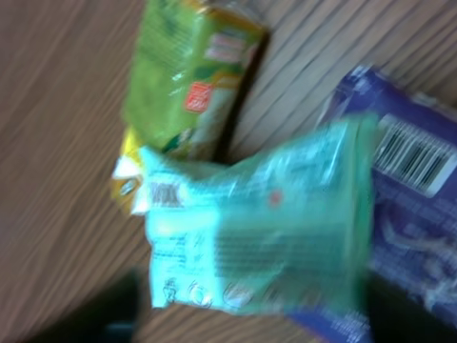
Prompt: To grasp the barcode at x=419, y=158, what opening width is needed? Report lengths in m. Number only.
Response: 0.028

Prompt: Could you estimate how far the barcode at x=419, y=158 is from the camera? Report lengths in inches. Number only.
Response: 4.8

